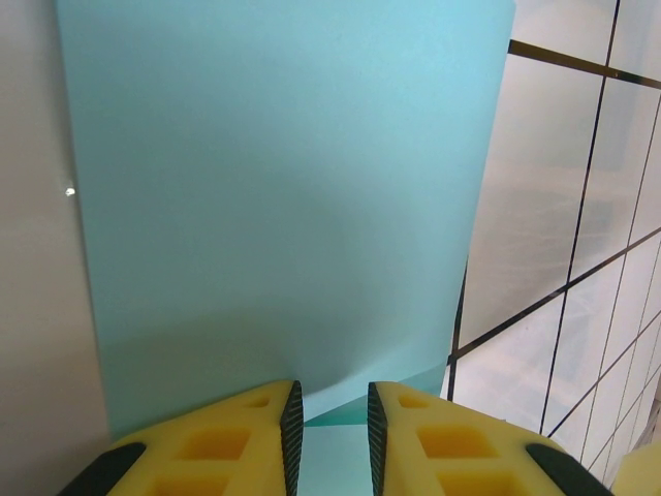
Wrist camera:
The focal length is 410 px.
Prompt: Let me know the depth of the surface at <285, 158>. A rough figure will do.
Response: 8 cm

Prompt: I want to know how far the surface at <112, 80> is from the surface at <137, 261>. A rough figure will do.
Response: 3 cm

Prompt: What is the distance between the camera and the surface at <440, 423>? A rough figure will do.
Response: 7 cm

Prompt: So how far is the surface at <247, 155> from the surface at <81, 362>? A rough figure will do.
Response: 4 cm

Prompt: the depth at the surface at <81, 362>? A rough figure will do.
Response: 6 cm

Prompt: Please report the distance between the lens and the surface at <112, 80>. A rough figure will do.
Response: 6 cm

